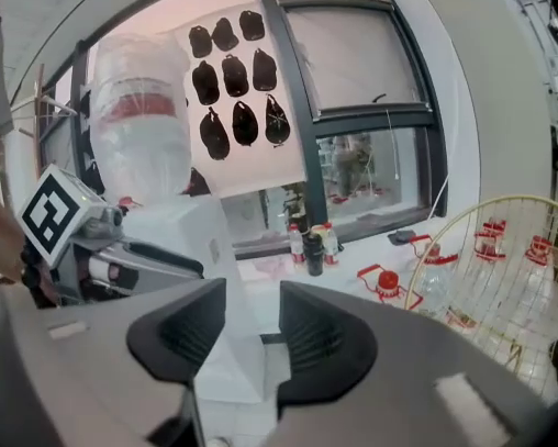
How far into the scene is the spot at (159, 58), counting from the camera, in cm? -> It's about 21.7 centimetres away.
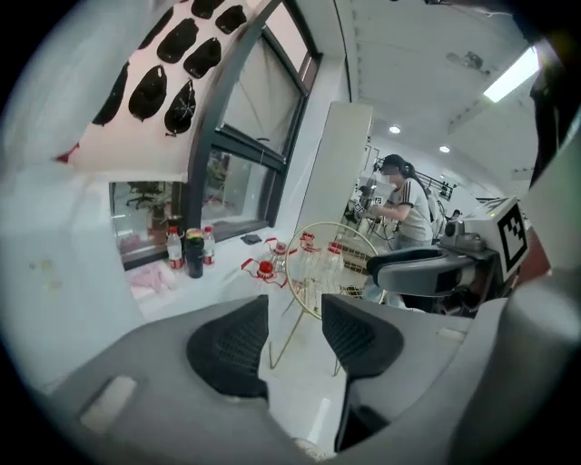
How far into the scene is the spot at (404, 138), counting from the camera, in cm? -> It's about 322.5 centimetres away.
